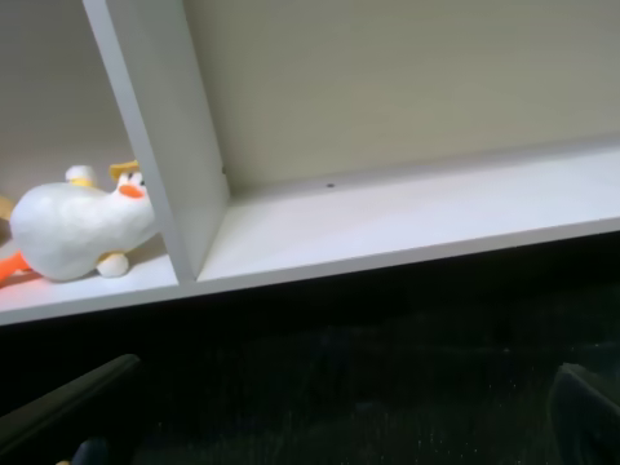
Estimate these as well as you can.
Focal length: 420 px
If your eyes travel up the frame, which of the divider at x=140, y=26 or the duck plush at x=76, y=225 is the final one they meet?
the divider

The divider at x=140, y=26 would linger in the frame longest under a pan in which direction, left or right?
left

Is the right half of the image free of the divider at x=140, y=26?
yes

